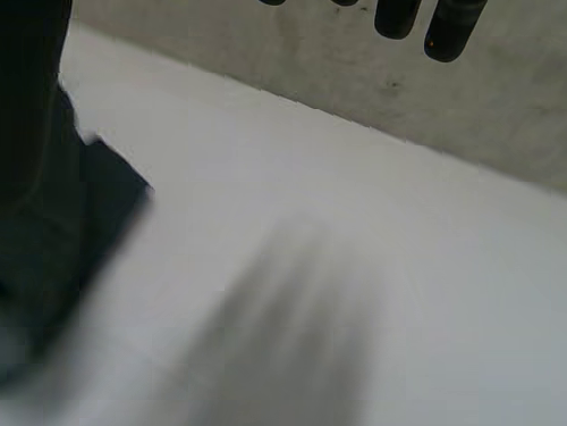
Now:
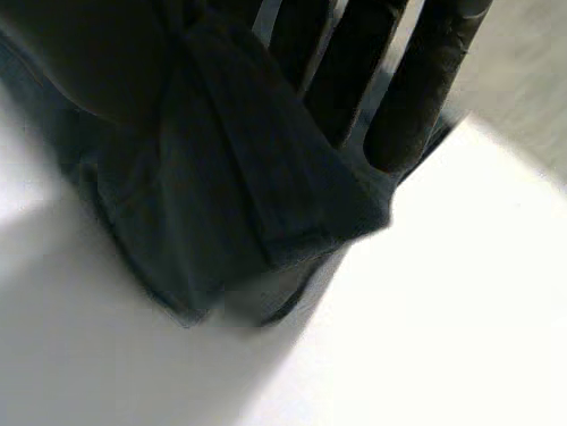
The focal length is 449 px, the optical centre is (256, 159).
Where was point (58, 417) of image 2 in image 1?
out of view
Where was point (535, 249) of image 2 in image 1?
out of view
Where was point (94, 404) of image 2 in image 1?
out of view
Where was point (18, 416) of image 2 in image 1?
out of view
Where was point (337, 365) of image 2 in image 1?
out of view
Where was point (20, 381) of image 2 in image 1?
out of view
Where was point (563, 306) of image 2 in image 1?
out of view
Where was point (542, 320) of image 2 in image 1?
out of view
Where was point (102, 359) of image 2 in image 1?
out of view
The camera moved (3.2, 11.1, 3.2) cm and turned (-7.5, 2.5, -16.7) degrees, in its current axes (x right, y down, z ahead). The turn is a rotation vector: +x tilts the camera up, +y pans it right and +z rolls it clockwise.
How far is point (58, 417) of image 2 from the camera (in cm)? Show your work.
Match in image 1: out of view, so can't triangulate
Depth by eye ≈ 23.0 cm
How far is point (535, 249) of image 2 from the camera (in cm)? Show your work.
Match in image 1: out of view, so can't triangulate
Depth by eye ≈ 50.3 cm
